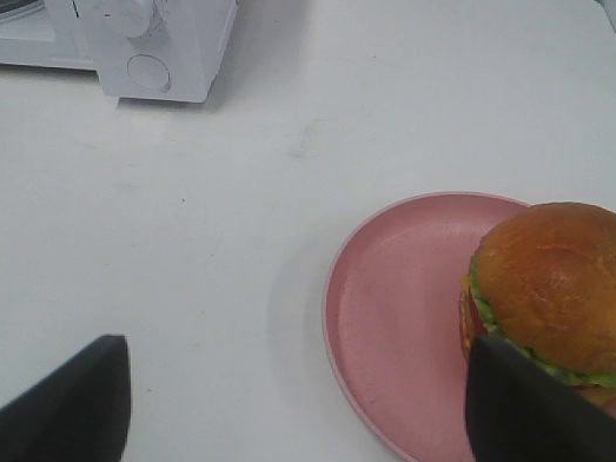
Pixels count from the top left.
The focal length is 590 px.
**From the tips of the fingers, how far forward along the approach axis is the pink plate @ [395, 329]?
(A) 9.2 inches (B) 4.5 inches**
A

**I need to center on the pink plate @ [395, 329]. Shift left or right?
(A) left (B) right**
B

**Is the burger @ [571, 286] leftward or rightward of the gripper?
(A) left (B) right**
B

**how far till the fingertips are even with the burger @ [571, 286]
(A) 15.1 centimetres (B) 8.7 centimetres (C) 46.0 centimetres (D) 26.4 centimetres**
A

